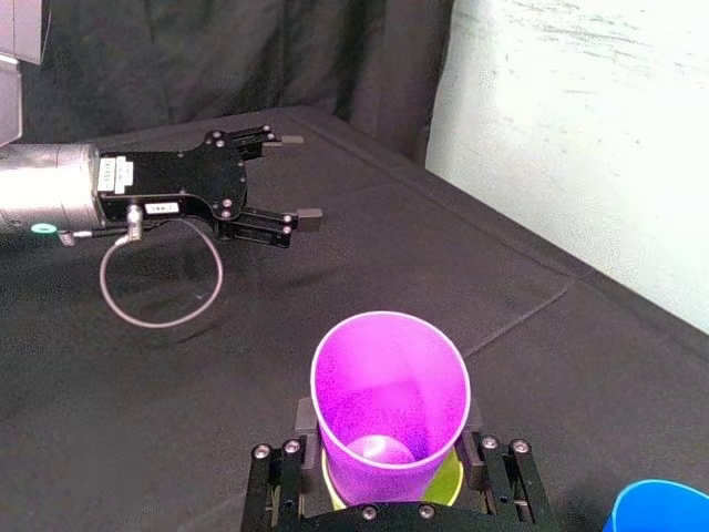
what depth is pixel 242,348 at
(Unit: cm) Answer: ~34.8cm
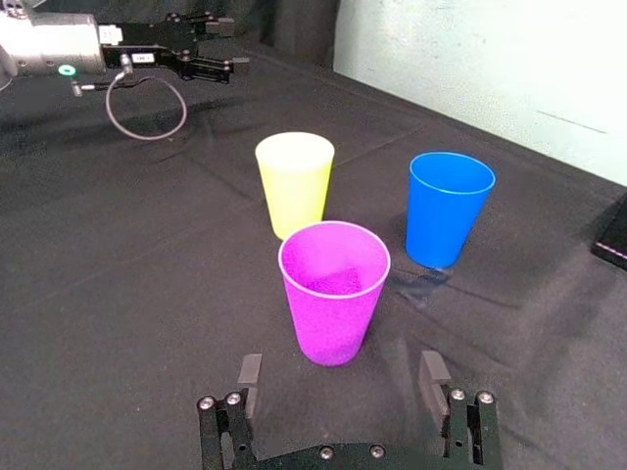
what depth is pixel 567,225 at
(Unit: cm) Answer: ~37.9cm
